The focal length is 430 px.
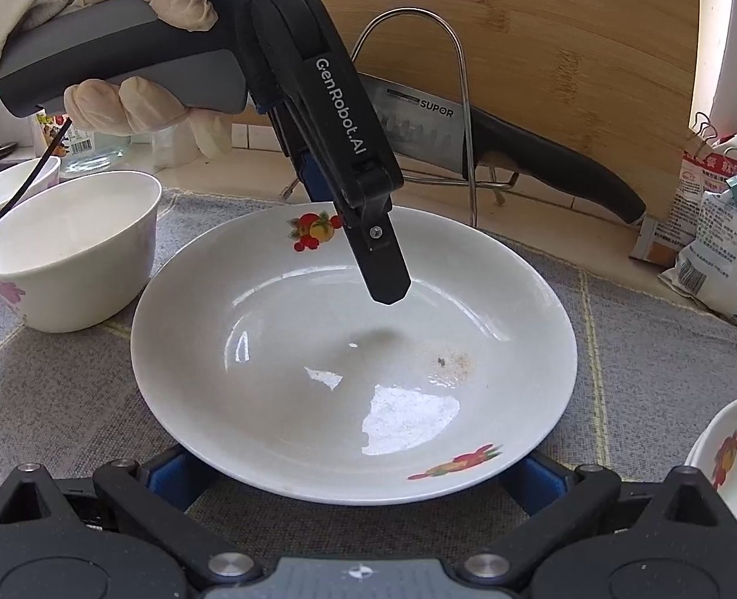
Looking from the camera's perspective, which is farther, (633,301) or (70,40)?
(633,301)

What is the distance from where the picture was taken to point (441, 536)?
0.129 m

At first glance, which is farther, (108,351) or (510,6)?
(510,6)

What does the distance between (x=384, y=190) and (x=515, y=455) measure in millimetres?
90

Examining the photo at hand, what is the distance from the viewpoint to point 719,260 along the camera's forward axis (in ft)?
0.792

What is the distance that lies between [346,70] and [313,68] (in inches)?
0.41

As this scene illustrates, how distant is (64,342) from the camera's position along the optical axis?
0.185 m

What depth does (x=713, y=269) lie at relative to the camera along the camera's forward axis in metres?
0.246

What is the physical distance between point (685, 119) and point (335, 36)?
0.260m

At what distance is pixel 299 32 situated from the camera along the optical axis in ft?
0.395

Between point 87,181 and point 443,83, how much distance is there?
9.36 inches

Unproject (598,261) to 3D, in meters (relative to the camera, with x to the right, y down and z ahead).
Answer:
(0.172, -0.031, 0.294)

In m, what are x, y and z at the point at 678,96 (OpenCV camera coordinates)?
(0.218, -0.149, 0.225)

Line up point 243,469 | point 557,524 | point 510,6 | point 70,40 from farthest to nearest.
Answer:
point 510,6, point 70,40, point 243,469, point 557,524

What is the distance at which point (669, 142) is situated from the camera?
0.237 metres

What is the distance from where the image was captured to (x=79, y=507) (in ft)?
0.227

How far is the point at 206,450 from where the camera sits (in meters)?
0.104

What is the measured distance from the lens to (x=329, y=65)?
0.408 ft

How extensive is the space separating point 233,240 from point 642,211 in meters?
0.245

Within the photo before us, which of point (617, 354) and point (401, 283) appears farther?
point (617, 354)

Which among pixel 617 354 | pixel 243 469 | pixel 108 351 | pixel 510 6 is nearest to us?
pixel 243 469

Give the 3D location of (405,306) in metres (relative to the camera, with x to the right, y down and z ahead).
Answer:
(0.017, 0.003, 0.199)

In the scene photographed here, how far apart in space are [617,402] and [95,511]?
211mm
